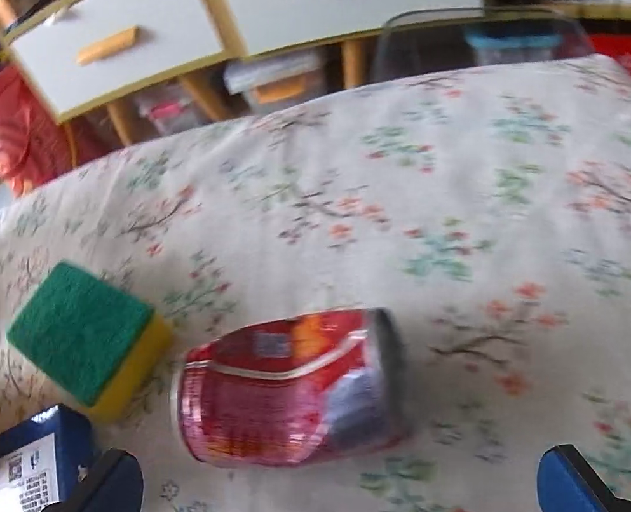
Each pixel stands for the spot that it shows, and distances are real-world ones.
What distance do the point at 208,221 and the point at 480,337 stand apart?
16.9 centimetres

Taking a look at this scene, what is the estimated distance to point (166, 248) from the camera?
262 millimetres

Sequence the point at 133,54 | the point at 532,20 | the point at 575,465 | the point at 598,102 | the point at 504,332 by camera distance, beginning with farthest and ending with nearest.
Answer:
the point at 133,54
the point at 532,20
the point at 598,102
the point at 504,332
the point at 575,465

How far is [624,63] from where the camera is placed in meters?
0.635

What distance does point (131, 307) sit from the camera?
203mm

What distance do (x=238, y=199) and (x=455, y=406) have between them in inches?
6.85

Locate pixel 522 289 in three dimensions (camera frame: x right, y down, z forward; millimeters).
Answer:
(90, 13, 182)

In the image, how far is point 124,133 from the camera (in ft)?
2.764

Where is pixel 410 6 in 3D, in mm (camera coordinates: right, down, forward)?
(134, -378, 590)

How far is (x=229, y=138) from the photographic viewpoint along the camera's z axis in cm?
31.0

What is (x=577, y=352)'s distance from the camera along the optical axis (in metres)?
0.158

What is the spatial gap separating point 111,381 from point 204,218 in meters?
0.117

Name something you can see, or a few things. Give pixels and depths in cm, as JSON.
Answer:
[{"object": "floral tablecloth", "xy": [468, 213], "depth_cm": 21.5}]

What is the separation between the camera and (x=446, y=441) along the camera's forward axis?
0.505 feet

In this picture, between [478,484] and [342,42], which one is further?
[342,42]

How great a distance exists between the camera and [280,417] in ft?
0.477

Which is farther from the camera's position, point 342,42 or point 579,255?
point 342,42

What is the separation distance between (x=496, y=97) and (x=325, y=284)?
171mm
